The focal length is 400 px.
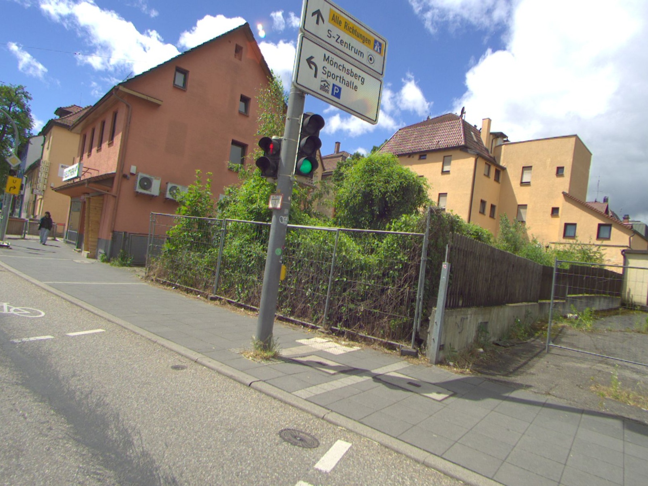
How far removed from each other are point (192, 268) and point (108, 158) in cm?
976

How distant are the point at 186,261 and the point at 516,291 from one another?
8.71 metres

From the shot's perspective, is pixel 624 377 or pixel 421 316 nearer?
pixel 421 316

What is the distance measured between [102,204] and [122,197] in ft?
4.55

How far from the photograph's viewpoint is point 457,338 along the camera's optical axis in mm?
6750

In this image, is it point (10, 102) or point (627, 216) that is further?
point (627, 216)

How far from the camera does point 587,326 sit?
12.8 meters

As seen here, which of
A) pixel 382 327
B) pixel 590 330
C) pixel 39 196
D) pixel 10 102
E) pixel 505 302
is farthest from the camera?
pixel 10 102

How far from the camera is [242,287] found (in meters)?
9.22

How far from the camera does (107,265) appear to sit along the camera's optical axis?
1465cm

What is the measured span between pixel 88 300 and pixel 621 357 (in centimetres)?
1145

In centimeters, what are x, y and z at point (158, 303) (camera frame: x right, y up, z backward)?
(-345, -122, -839)

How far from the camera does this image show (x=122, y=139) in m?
15.9

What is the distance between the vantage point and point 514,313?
997 cm

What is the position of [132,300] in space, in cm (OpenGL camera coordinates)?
(-398, -116, -836)

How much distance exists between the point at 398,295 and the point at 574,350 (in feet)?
17.9

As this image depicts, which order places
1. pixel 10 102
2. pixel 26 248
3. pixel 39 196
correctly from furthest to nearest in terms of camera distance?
1. pixel 10 102
2. pixel 39 196
3. pixel 26 248

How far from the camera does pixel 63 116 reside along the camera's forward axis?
33941 mm

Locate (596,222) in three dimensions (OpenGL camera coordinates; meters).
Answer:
(19.96, 1.41, -28.91)

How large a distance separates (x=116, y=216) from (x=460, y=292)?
14038mm

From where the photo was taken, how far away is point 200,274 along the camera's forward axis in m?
10.5

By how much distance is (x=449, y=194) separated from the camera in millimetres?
33499
